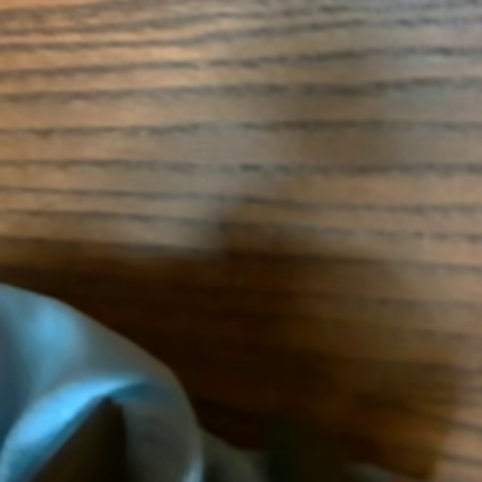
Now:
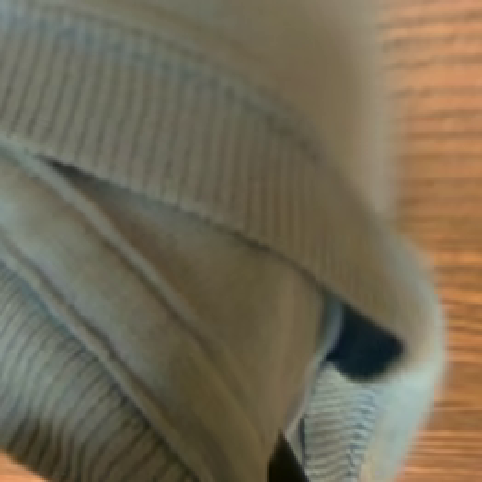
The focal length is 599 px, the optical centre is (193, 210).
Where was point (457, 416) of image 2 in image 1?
out of view
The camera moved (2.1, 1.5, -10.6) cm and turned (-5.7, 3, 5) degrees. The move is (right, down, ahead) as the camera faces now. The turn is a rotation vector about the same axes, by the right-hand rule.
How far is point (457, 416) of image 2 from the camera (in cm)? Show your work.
Same point in image 1: out of view, so can't triangulate
Depth by eye: about 27.4 cm
